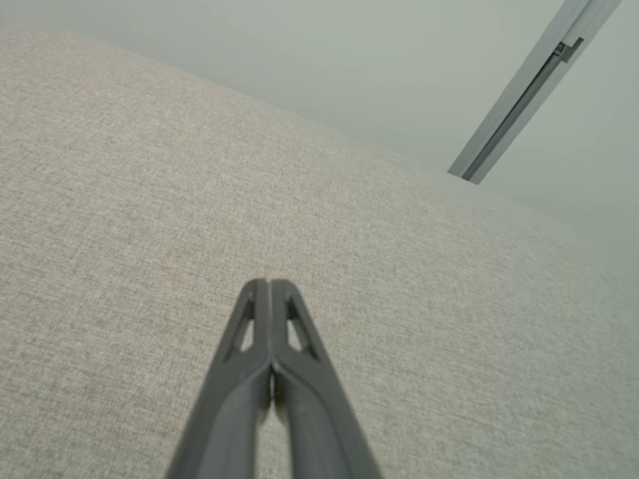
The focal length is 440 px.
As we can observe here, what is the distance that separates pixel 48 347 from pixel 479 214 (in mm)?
335

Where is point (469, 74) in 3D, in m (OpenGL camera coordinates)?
(0.216, 0.239, -0.673)

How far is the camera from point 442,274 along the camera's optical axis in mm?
284

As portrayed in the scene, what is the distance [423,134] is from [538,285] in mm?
450

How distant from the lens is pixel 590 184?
2.530 ft

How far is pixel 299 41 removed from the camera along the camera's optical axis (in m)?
0.644

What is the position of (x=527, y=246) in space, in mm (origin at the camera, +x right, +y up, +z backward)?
(165, -6, -369)

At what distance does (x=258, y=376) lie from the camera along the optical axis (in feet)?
0.248

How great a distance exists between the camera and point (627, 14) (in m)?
0.630

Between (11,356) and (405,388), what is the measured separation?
0.528 ft

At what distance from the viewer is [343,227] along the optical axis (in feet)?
0.924

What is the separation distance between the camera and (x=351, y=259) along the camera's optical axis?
0.852 ft

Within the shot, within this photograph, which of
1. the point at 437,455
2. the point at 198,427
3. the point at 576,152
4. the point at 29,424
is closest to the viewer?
the point at 198,427

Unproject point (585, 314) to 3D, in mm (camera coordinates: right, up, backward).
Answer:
(183, -52, -318)

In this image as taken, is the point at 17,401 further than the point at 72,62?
No

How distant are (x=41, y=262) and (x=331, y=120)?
0.584 m

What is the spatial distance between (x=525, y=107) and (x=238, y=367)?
2.446 ft

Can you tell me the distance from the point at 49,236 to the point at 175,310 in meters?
0.067

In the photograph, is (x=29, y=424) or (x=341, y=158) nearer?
(x=29, y=424)

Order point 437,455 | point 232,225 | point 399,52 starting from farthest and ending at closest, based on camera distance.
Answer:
1. point 399,52
2. point 232,225
3. point 437,455

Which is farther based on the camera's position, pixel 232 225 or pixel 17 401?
pixel 232 225

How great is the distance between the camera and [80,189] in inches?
8.60

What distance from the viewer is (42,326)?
157 mm
